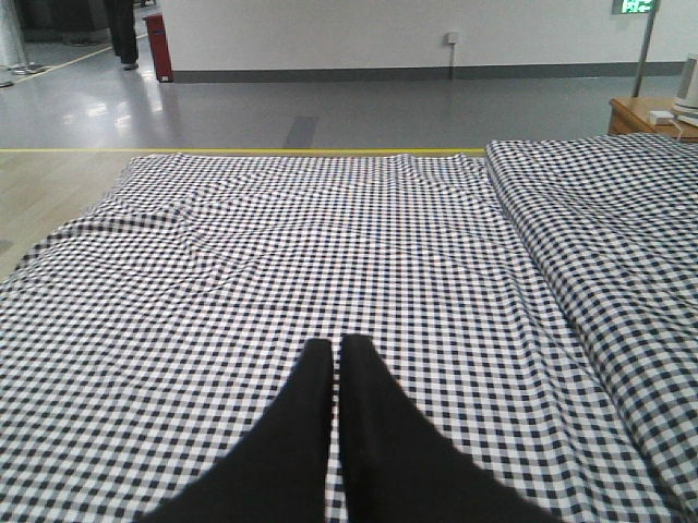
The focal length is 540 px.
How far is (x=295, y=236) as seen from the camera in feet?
3.686

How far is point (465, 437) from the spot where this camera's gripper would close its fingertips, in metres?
0.594

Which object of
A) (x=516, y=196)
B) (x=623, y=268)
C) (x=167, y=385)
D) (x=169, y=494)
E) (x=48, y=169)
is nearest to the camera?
(x=169, y=494)

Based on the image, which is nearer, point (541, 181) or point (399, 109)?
point (541, 181)

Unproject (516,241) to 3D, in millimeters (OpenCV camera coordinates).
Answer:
(352, 5, 1068)

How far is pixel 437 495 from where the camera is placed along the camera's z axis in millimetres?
62

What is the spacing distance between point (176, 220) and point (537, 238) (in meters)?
0.755

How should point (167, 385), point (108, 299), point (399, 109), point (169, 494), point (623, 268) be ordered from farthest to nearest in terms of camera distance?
point (399, 109)
point (108, 299)
point (623, 268)
point (167, 385)
point (169, 494)

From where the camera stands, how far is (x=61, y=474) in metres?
0.629

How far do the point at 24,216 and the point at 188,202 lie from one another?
1.587 meters

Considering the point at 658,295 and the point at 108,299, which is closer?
the point at 658,295

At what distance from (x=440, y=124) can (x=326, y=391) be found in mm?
3544

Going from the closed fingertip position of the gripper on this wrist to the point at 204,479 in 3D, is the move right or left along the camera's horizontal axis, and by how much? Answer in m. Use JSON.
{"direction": "left", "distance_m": 0.017}

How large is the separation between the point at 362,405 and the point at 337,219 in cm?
110.6

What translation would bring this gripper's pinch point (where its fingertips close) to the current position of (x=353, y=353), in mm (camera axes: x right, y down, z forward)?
(3, -8, -15)

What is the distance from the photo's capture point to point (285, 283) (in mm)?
967

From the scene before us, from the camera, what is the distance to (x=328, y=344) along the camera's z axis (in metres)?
0.110

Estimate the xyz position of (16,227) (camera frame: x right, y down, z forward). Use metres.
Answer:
(-1.403, -0.052, 2.378)

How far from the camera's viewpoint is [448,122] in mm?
3504

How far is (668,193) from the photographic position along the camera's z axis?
3.484 feet

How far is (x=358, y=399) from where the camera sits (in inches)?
3.50

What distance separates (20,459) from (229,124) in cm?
322.4

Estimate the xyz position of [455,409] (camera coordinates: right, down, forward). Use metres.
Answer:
(0.151, 0.218, 0.694)

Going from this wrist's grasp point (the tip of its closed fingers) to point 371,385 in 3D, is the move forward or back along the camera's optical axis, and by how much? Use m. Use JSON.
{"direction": "back", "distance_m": 0.028}

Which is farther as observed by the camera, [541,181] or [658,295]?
[541,181]

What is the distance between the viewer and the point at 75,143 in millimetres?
3424

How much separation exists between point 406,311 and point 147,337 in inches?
16.22
